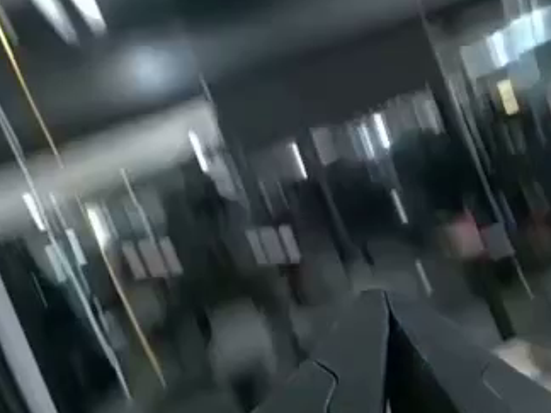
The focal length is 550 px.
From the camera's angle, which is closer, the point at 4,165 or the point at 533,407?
the point at 533,407

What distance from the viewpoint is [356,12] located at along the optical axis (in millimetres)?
3668

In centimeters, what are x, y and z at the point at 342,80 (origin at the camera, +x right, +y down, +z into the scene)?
(45.8, -84.2, 366.8)

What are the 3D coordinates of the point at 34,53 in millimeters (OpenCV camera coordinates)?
(-1509, -969, 3670)

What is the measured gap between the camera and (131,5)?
3.665 metres

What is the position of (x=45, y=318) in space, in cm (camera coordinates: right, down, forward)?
(-146.2, 72.1, 368.0)

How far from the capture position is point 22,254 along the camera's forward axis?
369.3 cm

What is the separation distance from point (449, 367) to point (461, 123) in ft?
12.524

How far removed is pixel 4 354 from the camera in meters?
3.355

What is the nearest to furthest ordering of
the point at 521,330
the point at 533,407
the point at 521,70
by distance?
the point at 533,407, the point at 521,330, the point at 521,70

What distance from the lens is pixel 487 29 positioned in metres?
3.625

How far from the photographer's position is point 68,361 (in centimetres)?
368.4

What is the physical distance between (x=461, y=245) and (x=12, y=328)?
290.9 centimetres

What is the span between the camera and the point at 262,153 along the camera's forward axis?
3669 millimetres

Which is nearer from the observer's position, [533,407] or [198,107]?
[533,407]

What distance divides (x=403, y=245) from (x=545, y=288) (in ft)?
3.333

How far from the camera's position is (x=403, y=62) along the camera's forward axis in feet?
11.993

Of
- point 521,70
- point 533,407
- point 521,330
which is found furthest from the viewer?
point 521,70

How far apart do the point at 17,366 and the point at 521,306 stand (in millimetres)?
3173

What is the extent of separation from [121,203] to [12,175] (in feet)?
2.285

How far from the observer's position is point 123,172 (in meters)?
3.699

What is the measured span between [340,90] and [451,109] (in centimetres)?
76.1

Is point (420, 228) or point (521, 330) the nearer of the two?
point (521, 330)
